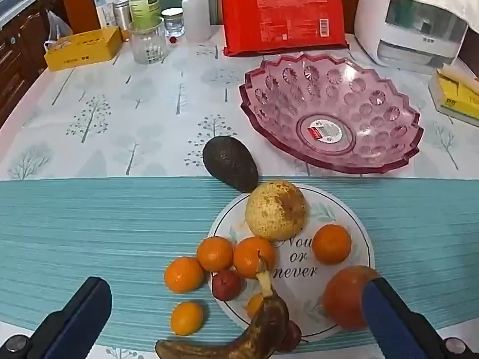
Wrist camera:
**Say which is nearer to the lens: the dark avocado near (x=228, y=159) or the white appliance near (x=405, y=25).**
the dark avocado

**longest dimension the dark avocado near (x=228, y=159)
(in centimetres)**
7.9 centimeters

**Give your best guess for how wide the dark avocado near (x=228, y=159) is. (in centimetres)**
5.4 centimeters

